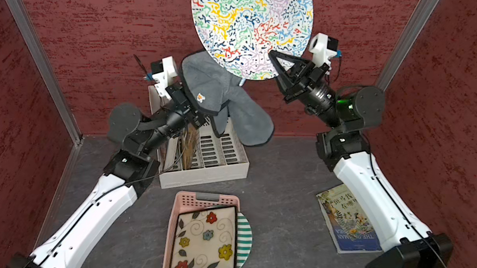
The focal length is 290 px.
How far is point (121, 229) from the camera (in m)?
0.961
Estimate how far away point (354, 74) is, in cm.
104.3
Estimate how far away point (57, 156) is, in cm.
112.4
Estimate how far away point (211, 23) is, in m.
0.521
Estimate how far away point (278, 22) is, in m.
0.561
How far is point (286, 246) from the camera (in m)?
0.931
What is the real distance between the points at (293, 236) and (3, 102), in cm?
97.2
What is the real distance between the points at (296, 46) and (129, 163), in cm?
40.2
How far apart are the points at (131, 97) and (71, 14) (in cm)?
33.8
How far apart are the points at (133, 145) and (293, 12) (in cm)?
41.1
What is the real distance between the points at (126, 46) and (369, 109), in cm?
76.5
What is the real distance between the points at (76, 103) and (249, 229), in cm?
82.7
